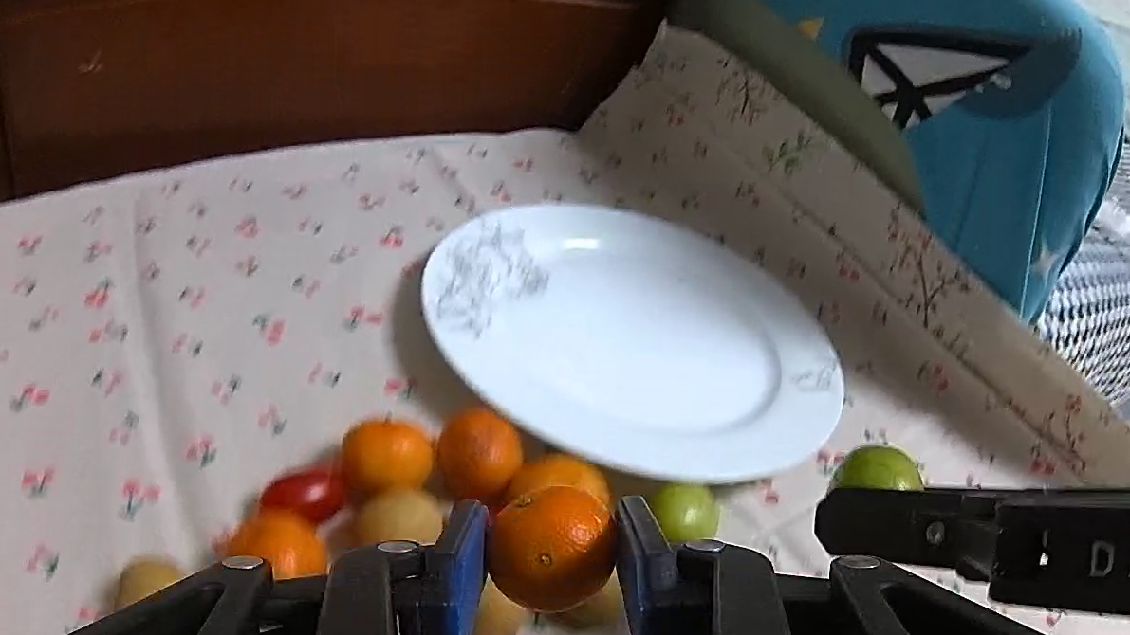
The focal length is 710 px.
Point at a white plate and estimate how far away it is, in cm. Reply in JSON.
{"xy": [627, 338], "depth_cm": 33.6}
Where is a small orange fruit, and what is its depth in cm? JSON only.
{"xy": [479, 450], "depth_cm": 24.1}
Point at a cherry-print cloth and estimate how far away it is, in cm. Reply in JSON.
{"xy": [46, 390], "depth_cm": 23.4}
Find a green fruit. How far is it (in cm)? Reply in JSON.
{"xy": [685, 510], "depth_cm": 24.0}
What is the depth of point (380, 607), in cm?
8.3
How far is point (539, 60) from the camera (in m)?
0.458
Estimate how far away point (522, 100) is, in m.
0.475
